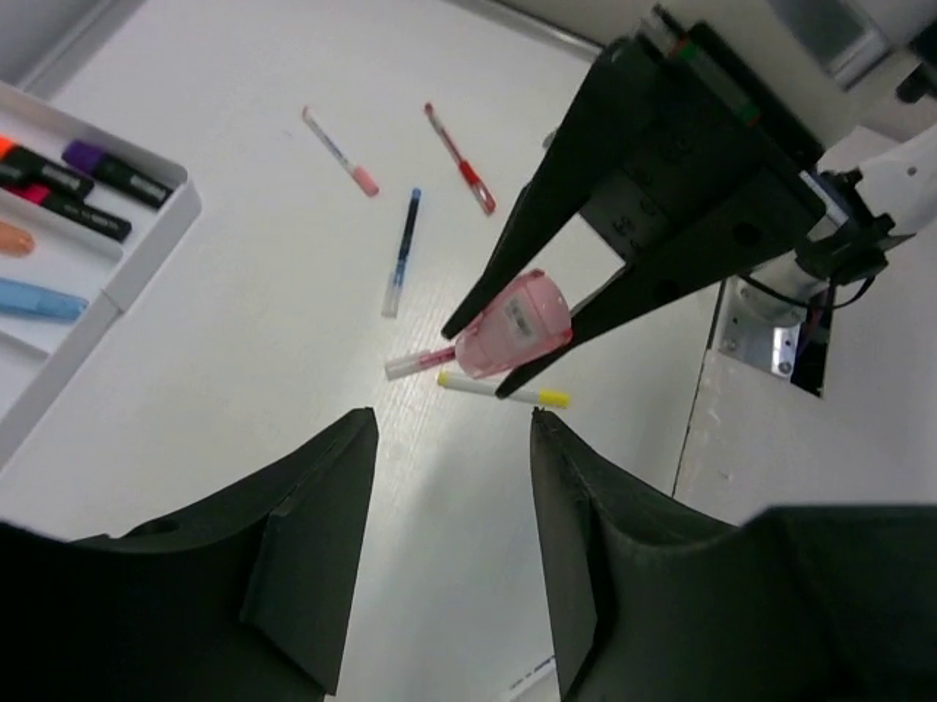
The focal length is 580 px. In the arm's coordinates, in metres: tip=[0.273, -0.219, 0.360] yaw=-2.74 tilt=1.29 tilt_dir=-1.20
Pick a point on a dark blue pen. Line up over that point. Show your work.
Dark blue pen: pixel (391, 299)
Going straight down, the gripper lands at: (415, 548)
Gap right in the image: about -0.029 m
Gap up in the image: about 0.224 m
Image right, in the arm's axes = (cos(yaw), sin(yaw)) = (cos(-2.74), sin(-2.74)) = (-0.920, -0.391)
Image up, in the arm's axes = (-sin(yaw), cos(yaw)) = (0.391, -0.920)
Move = gap right * image right + gap up * image up = -0.029 * (-0.920, -0.391) + 0.224 * (0.391, -0.920) = (0.114, -0.195) m
Target = tip + move = (0.273, -0.219) + (0.114, -0.195) = (0.387, -0.414) m
Distance to move = sqrt(0.114^2 + (-0.195)^2) = 0.226 m
Lined up to begin with (within 0.02 m)? 0.226 >= 0.02, so no
